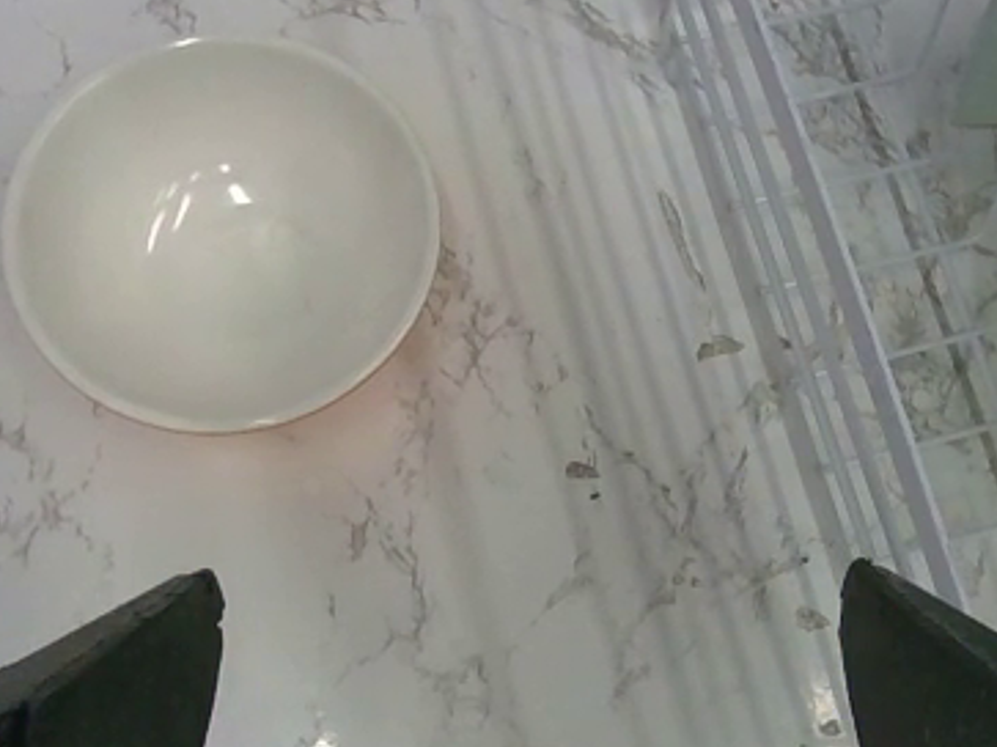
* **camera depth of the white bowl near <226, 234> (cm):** 34.6
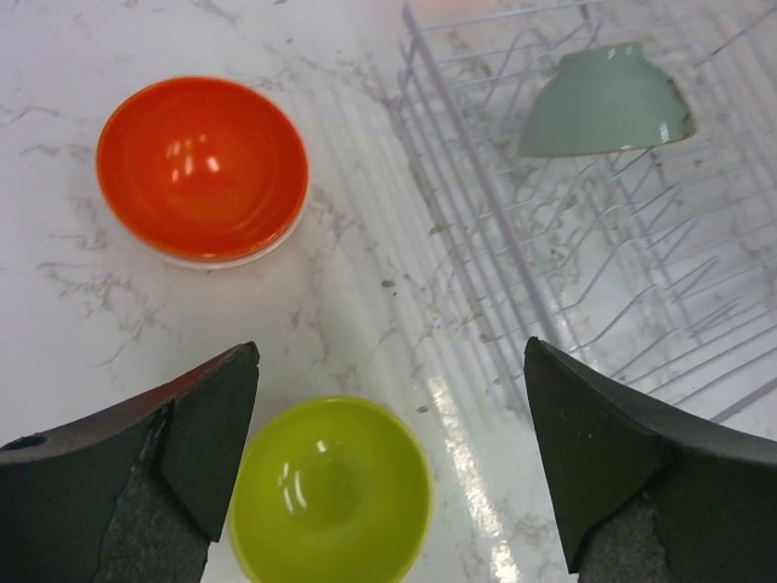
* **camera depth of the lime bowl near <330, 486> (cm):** 29.3
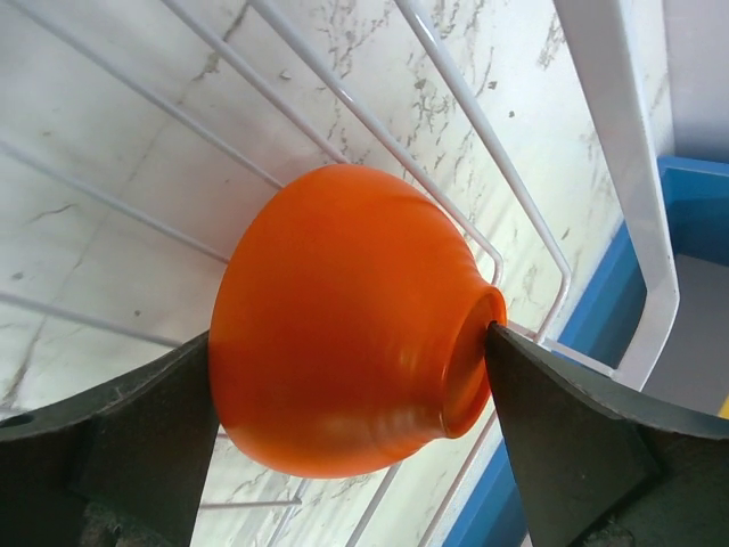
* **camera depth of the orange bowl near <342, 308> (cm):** 11.7
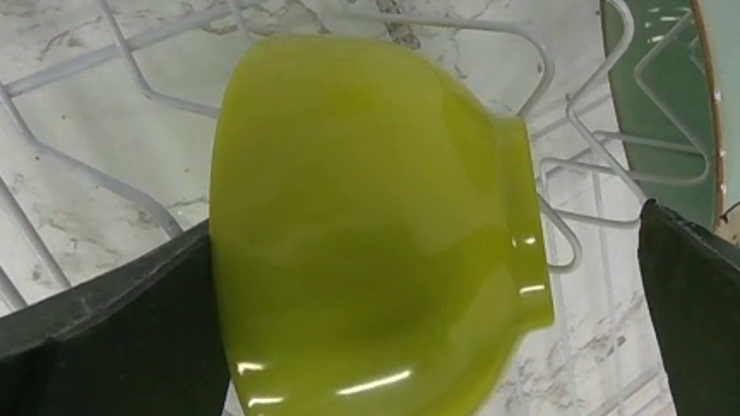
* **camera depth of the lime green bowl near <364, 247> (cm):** 12.5
